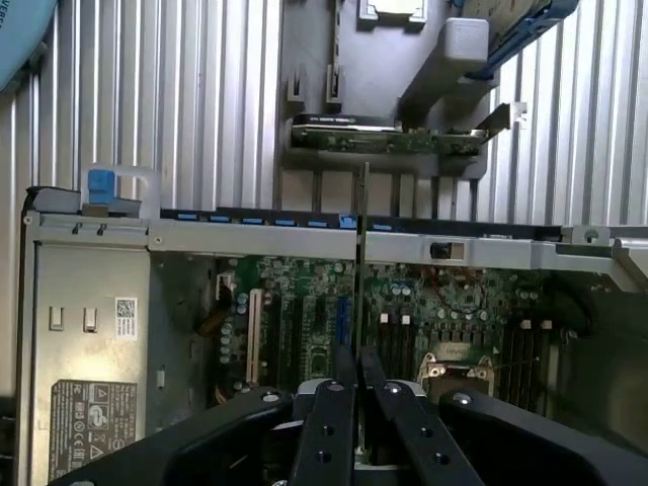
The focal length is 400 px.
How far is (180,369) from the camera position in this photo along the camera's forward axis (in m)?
0.30

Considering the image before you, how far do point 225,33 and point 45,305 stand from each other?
0.30 m

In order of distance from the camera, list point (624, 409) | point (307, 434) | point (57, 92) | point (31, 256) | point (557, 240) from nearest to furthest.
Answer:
point (307, 434) < point (31, 256) < point (624, 409) < point (557, 240) < point (57, 92)

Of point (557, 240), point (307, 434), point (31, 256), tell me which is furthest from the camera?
point (557, 240)

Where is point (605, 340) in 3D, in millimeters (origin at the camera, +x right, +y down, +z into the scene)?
(229, 75, 319)

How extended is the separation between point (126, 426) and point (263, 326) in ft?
0.54

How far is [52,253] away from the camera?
0.23 metres

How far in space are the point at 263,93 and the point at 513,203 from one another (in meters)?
0.28

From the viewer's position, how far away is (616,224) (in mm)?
412

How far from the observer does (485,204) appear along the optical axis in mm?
409

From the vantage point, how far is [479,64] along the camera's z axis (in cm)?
25.9

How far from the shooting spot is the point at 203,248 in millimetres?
230

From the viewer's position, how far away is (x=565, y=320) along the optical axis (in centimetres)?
37.4

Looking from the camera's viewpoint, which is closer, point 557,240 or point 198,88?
point 557,240

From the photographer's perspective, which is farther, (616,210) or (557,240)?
(616,210)

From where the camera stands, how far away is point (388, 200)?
0.41 metres

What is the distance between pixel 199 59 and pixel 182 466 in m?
0.40

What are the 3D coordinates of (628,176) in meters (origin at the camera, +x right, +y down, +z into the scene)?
(0.318, -0.074, 0.410)

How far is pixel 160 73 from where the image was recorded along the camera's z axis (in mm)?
394

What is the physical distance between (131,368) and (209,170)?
0.22 m

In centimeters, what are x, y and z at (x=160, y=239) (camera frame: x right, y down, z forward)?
(-9.4, -0.5, 22.9)

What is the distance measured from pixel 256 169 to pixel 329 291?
0.462 ft
